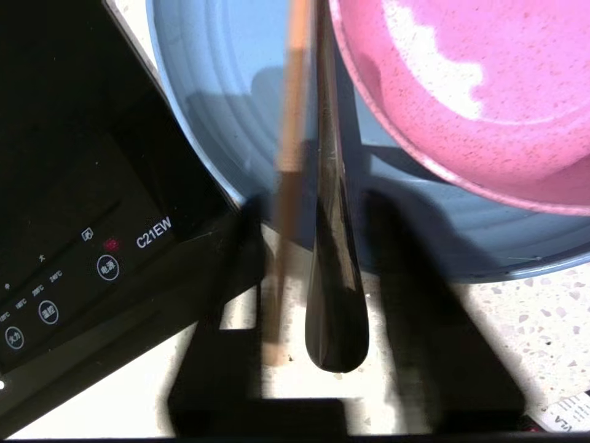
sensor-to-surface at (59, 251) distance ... 0.198m.
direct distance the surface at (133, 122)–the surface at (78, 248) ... 0.069m.
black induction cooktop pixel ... (43, 184)
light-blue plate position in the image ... (214, 92)
